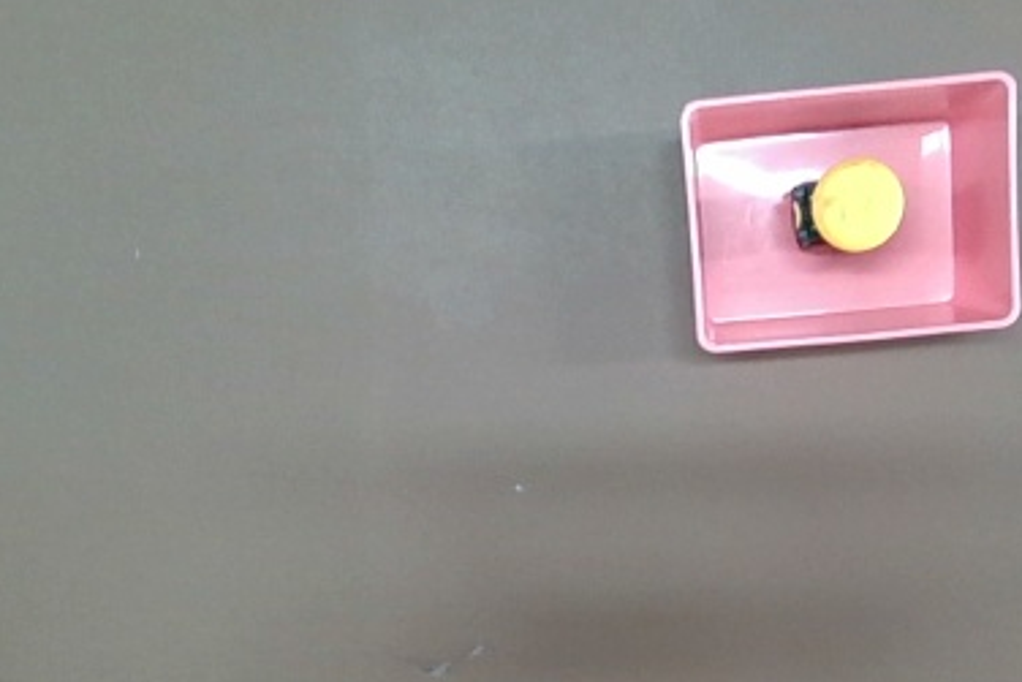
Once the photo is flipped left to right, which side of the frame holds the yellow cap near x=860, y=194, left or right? left
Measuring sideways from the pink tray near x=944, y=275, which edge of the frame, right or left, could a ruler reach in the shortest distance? right
